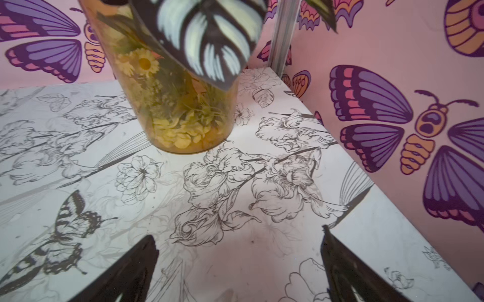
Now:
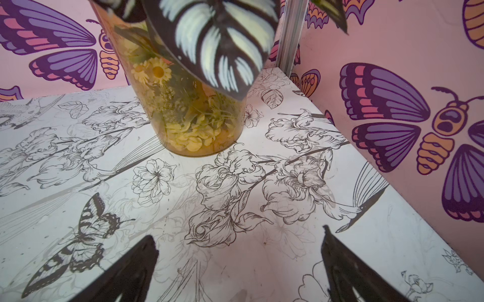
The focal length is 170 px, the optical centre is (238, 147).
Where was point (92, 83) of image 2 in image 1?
[76, 76]
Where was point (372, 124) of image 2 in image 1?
[359, 125]
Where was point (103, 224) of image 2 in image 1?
[82, 223]
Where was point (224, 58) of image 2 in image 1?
[210, 46]
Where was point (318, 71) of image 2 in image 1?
[309, 72]
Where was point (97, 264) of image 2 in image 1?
[75, 265]
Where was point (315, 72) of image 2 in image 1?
[306, 74]
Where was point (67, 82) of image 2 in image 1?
[48, 73]
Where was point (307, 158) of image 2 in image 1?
[296, 157]
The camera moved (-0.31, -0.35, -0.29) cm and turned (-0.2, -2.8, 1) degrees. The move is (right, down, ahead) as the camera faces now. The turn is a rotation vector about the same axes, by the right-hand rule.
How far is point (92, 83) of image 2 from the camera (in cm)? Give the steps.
Match in image 1: (76, 76)
Lens distortion: small
Without the rotation = (76, 76) rotated by (0.2, 2.8, -1) degrees = (90, 81)
Parallax in x = 90 - 92 = -2 px, too small to triangulate
Estimated depth ≈ 37.4 cm
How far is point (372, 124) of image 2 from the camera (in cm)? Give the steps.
Match in image 1: (359, 125)
Lens distortion: small
Without the rotation = (359, 125) rotated by (0.2, 2.8, -1) degrees = (372, 121)
Parallax in y = 121 - 124 = -3 px, too small to triangulate
Estimated depth ≈ 28.1 cm
